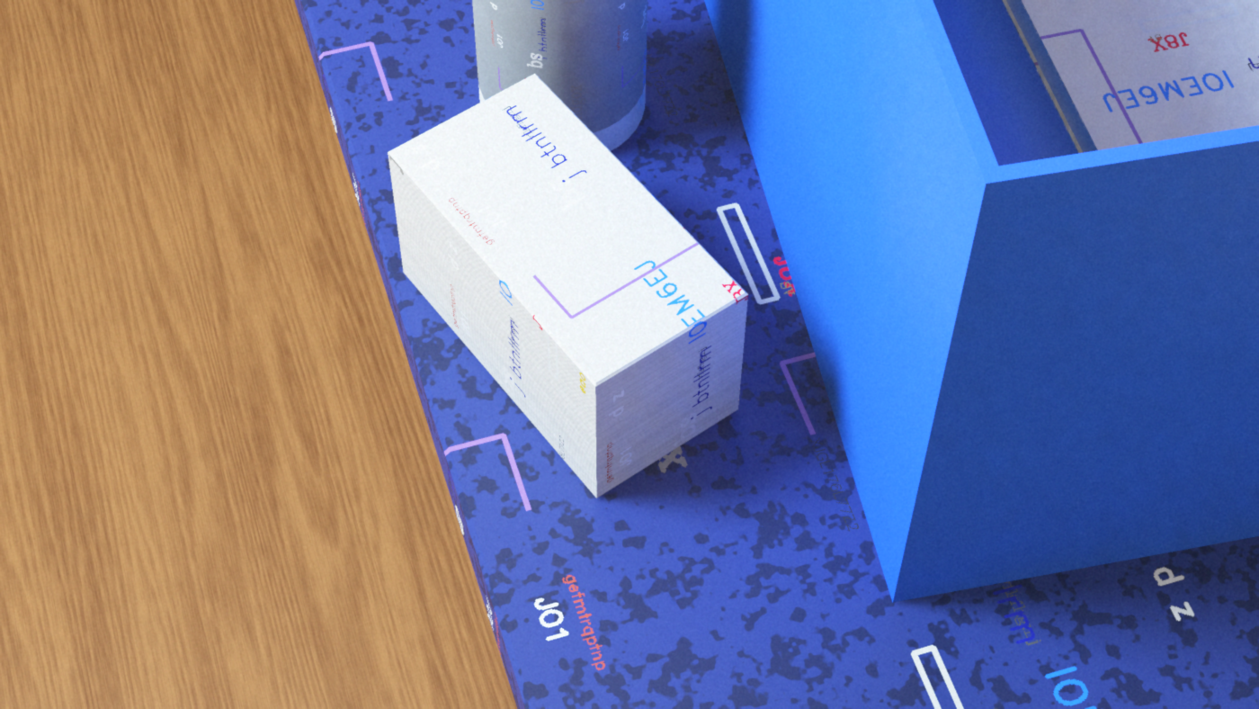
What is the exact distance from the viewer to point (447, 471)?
766 millimetres

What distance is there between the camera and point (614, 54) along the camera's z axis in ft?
2.605

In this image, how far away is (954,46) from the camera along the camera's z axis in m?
0.867

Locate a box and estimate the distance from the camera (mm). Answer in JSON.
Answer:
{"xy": [569, 282], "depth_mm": 712}

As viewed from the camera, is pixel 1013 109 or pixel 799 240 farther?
pixel 1013 109

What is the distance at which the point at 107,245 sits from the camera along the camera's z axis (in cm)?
198.8

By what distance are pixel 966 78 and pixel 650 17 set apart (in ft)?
0.430

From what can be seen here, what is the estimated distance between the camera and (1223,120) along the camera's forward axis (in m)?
0.823

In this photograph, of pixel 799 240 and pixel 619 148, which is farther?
pixel 619 148

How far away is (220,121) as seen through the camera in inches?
81.78

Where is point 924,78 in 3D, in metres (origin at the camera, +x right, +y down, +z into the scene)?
(0.080, -0.075, 0.582)

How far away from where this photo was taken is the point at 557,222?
727mm

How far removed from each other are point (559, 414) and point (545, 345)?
1.30 inches

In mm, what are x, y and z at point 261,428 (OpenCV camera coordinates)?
(-322, 65, 1872)

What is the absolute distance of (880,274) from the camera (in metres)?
0.666

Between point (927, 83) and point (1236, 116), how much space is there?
0.947 feet

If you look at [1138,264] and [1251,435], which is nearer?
[1138,264]

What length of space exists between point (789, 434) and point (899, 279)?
0.131 meters
